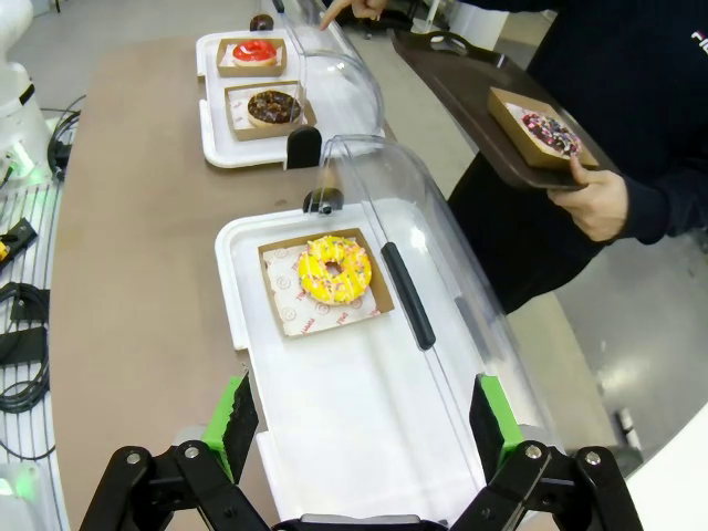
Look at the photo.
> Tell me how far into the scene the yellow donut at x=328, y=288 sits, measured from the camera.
That's 49.1 centimetres.
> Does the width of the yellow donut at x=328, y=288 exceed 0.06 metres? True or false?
true
